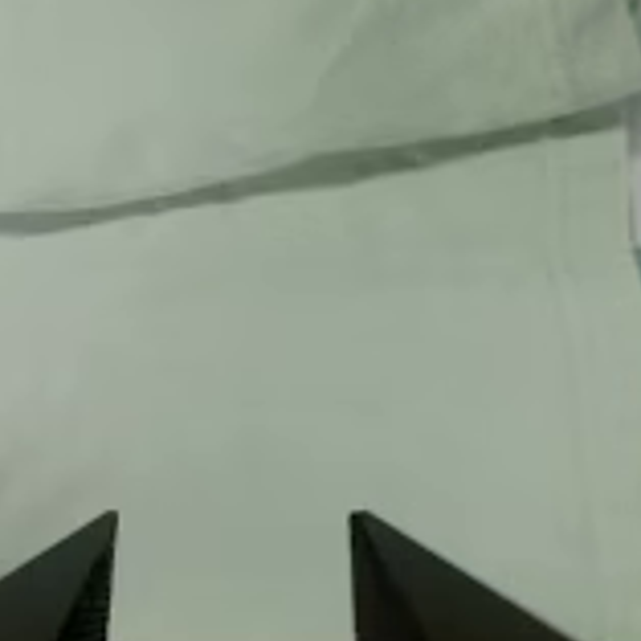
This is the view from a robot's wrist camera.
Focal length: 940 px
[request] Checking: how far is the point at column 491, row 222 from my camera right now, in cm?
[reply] 26.1 centimeters from the camera.
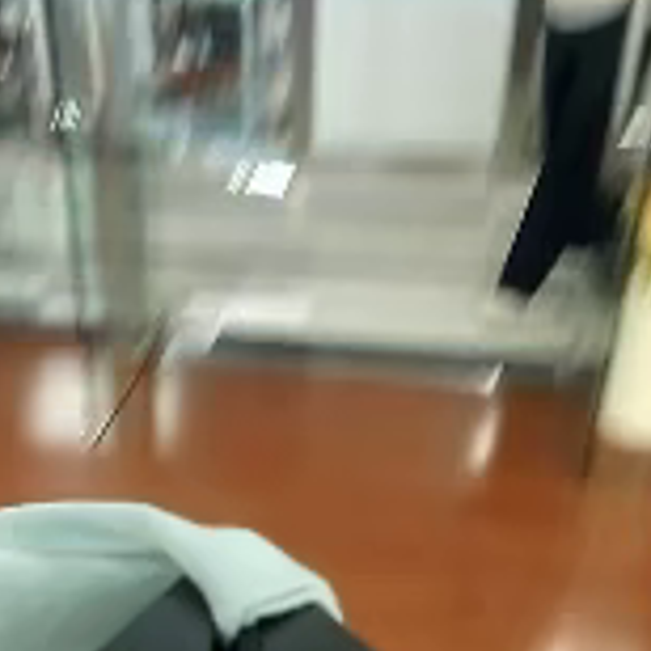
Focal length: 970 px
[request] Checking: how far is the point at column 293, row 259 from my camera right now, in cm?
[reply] 207.3 centimeters from the camera.
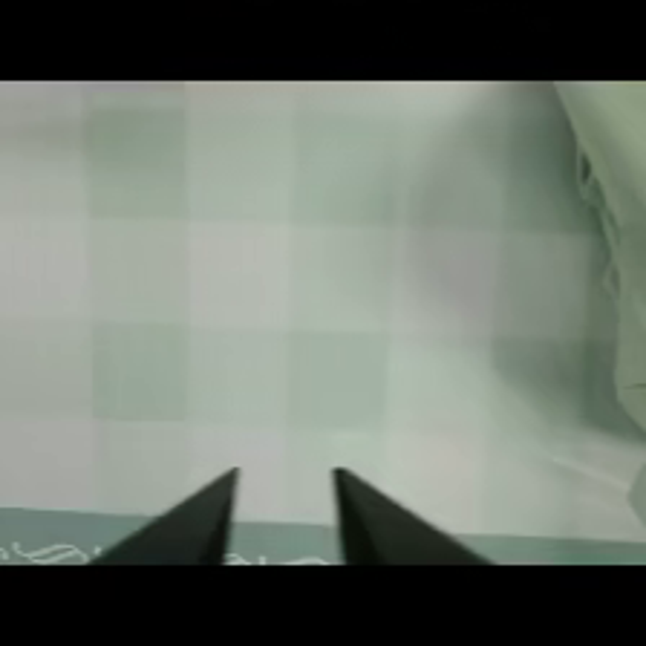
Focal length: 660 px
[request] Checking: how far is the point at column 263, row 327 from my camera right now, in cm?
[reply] 27.0 centimeters from the camera.
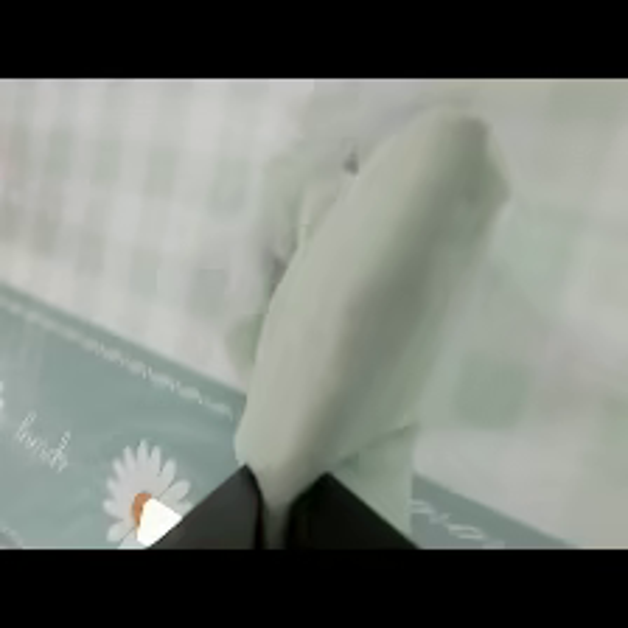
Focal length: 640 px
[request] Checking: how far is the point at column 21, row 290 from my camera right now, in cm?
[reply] 69.8 centimeters from the camera.
